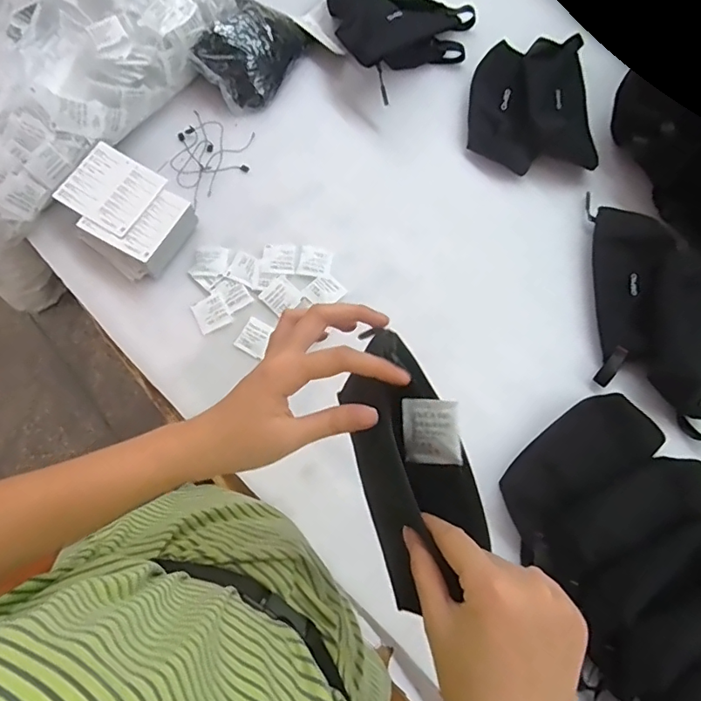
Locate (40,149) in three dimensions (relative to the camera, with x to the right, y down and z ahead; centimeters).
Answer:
(-36.1, -23.4, 59.6)

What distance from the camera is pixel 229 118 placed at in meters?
0.695

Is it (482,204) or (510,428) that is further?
(482,204)

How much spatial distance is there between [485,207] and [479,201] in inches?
0.44

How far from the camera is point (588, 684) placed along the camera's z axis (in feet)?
1.600

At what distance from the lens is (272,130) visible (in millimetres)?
688

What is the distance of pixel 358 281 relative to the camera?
0.628 meters

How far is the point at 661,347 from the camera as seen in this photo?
1.865 feet

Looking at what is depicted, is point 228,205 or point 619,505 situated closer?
point 619,505

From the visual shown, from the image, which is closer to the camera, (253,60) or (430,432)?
(430,432)

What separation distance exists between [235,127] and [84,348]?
37.98 inches

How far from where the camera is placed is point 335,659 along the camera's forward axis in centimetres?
37.4

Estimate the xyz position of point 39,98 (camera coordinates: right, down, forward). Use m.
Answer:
(-0.356, -0.288, 0.587)

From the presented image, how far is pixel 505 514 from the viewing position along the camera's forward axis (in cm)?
53.4

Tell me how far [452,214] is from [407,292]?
0.124m

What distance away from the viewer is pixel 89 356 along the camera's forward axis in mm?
1404

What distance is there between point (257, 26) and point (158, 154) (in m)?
0.211

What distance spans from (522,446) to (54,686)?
1.556ft

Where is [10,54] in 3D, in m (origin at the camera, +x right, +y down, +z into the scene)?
(-0.400, -0.347, 0.602)

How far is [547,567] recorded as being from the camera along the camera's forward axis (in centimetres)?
50.9

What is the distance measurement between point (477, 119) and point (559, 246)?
19.3cm

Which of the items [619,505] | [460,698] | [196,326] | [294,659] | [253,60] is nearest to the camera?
[460,698]

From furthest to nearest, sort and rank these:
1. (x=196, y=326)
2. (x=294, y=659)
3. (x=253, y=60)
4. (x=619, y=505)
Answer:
(x=253, y=60) → (x=196, y=326) → (x=619, y=505) → (x=294, y=659)
